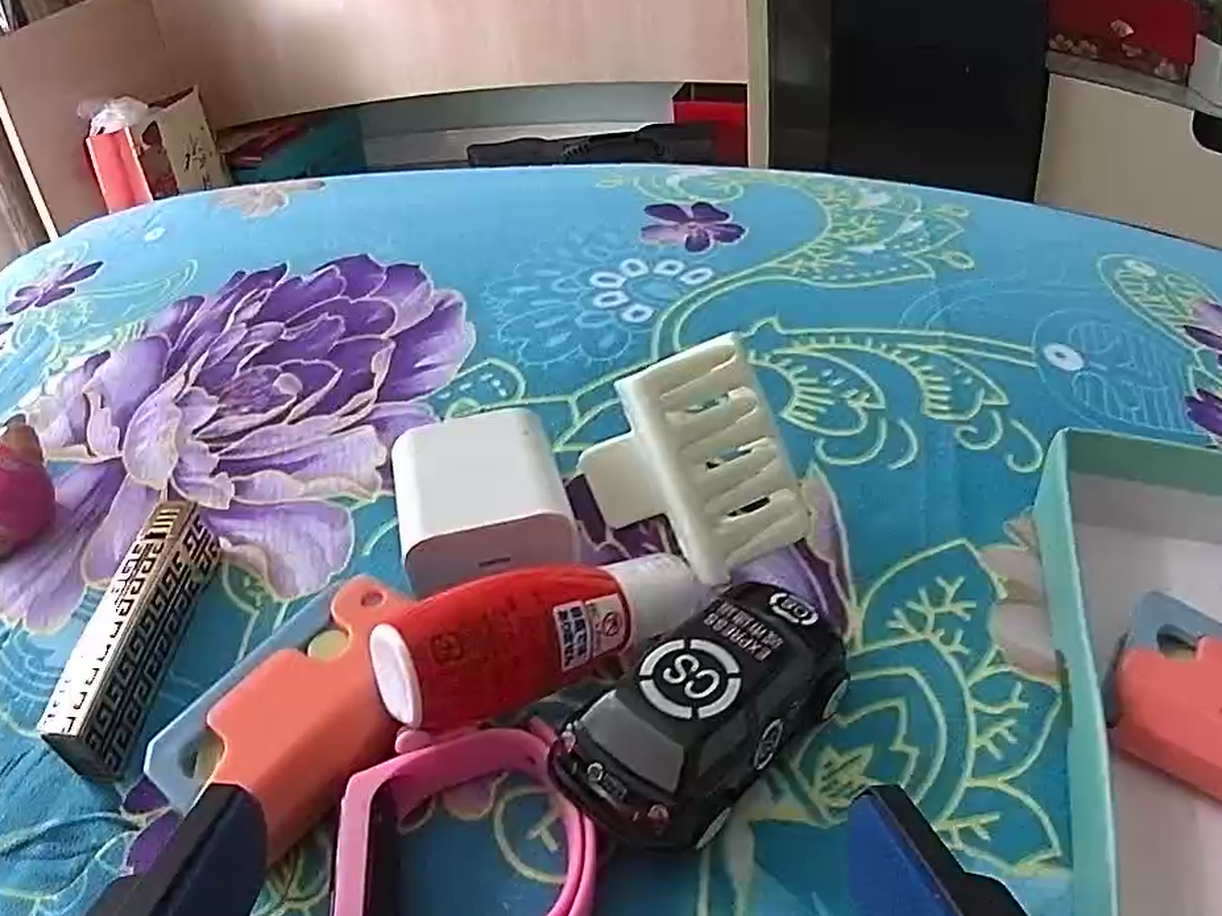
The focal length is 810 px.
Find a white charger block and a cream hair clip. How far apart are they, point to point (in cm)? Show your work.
White charger block: at (481, 501), depth: about 19.3 cm
Cream hair clip: at (712, 455), depth: about 17.6 cm
Offset in the image plane: about 5.3 cm
Depth offset = 19.3 - 17.6 = 1.7 cm
Total distance = sqrt(offset in the image plane^2 + depth offset^2) = sqrt(5.3^2 + 1.7^2) = 5.6 cm
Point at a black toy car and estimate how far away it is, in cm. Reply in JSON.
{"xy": [705, 712], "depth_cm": 13.7}
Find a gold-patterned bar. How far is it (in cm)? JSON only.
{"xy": [139, 639], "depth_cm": 18.6}
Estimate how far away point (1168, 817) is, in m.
0.131
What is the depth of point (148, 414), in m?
0.280
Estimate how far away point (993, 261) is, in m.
0.278
